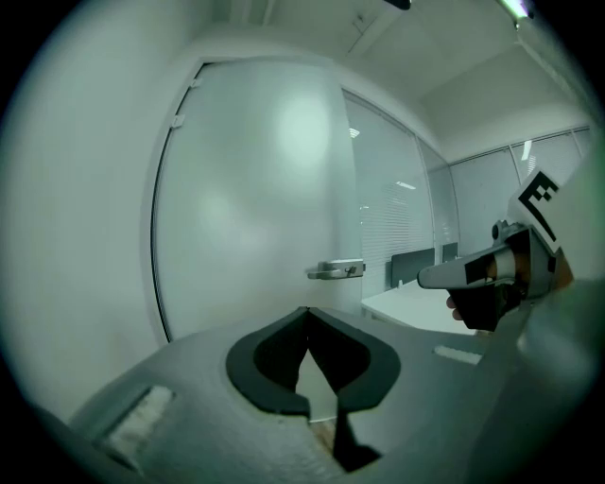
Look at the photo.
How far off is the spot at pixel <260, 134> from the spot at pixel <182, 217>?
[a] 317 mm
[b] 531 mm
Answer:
[b]
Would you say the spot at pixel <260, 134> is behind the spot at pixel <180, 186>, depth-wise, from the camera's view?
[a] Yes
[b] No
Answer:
[a]
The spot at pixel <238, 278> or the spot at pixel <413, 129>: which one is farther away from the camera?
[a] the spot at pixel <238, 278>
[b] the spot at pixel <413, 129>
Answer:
[b]
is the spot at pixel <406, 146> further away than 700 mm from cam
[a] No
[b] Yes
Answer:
[b]
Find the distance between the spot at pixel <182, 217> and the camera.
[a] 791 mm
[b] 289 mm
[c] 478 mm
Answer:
[c]
